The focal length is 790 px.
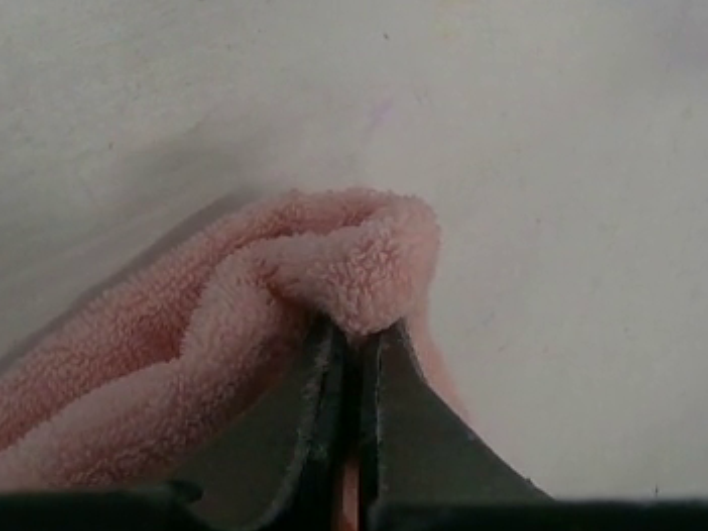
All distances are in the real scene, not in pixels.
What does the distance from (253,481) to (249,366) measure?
0.204 feet

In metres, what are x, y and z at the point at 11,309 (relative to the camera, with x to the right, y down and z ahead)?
(-0.061, 0.008, 0.145)

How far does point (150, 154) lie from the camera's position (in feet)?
0.509

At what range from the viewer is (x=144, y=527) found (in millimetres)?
35

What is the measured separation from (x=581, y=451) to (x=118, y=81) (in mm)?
199

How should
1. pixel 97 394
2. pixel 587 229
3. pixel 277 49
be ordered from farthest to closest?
pixel 587 229
pixel 277 49
pixel 97 394

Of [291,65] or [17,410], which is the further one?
[291,65]

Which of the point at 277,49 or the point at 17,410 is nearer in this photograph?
the point at 17,410

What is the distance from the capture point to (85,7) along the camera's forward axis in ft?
0.464

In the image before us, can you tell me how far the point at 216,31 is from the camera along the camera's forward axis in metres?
0.158

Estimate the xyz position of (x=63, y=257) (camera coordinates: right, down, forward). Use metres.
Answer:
(-0.053, -0.002, 0.149)

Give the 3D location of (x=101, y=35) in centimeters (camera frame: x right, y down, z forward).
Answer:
(-4.6, -4.2, 14.4)

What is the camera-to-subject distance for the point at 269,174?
172 millimetres

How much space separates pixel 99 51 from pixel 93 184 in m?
0.025

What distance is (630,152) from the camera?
0.257 meters

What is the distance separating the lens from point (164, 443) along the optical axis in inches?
5.40

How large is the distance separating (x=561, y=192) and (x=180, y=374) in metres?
0.142

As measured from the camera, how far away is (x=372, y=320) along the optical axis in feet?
0.425

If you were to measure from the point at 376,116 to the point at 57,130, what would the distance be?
7.4 centimetres

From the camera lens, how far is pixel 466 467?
80 millimetres

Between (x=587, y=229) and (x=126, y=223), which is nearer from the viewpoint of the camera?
(x=126, y=223)

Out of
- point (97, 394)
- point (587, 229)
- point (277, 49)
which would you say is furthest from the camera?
point (587, 229)

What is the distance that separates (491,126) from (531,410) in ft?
0.303
